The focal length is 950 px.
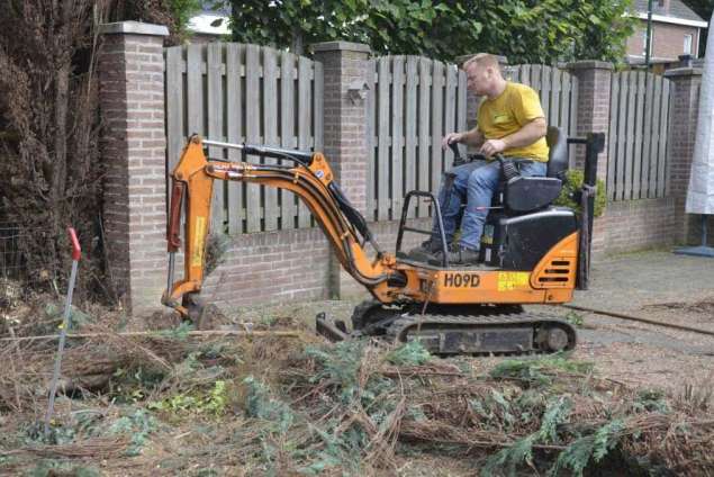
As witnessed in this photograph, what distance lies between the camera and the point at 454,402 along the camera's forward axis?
5355 millimetres

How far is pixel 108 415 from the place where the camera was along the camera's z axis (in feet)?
17.1

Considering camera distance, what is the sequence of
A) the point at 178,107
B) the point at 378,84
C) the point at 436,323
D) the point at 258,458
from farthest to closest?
the point at 378,84 > the point at 178,107 > the point at 436,323 > the point at 258,458

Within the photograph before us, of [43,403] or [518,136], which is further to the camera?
[518,136]

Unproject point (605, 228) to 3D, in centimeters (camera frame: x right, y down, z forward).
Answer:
(342, -13, 1302)

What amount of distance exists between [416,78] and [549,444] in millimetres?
6399

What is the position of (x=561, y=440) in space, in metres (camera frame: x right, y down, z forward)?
(1.08, 1.07, 5.00)

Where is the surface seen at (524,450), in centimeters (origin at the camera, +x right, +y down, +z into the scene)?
(85, 107, 479)

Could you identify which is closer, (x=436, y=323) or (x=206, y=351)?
(x=206, y=351)

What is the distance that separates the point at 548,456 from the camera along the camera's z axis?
5.04m

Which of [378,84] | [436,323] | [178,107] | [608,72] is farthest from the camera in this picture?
[608,72]

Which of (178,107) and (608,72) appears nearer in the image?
(178,107)

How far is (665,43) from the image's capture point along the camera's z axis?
40.2 meters

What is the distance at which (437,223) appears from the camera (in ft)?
24.1

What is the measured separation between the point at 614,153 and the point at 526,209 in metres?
6.58

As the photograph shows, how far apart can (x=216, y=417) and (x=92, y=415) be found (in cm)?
71

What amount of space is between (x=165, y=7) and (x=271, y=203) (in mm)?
2119

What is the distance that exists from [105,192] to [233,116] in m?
1.46

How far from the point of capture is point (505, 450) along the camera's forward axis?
488cm

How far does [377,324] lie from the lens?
7.32 metres

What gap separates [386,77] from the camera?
33.8ft

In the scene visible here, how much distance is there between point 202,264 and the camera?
655cm

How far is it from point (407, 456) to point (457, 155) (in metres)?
3.29
